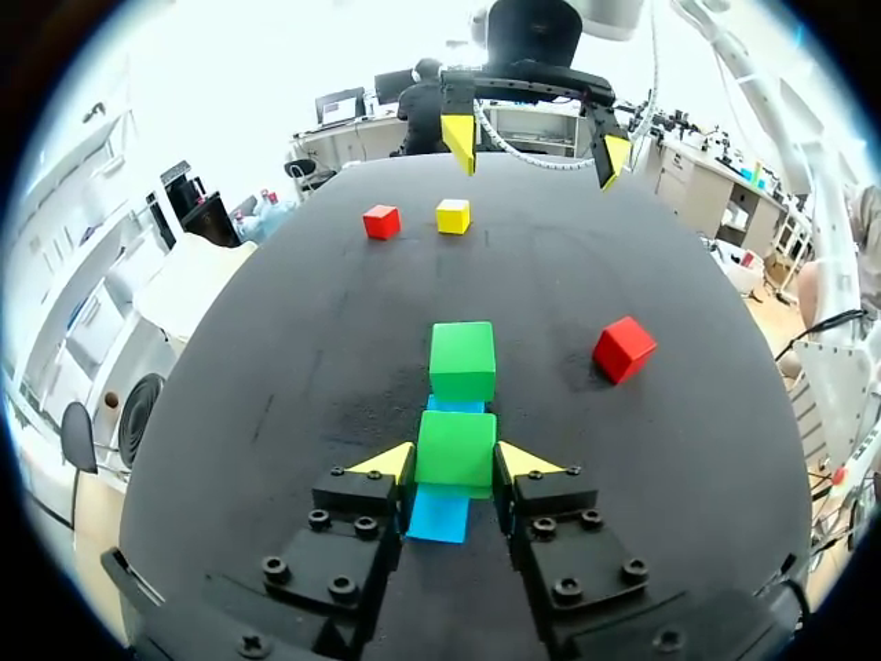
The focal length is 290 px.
Prompt: If I'm facing the camera, should I look to my right or left of the red cube at [625, 347] to find the yellow cube at [454, 212]?
Response: right

Prompt: Moving straight from the camera at a steady speed, which of the red cube at [625, 347] or the yellow cube at [454, 212] would be reached sooner?
Response: the red cube

Prompt: Reading this image like a line of English text, which would you reach first, the red cube at [625, 347] or the yellow cube at [454, 212]?
Response: the yellow cube

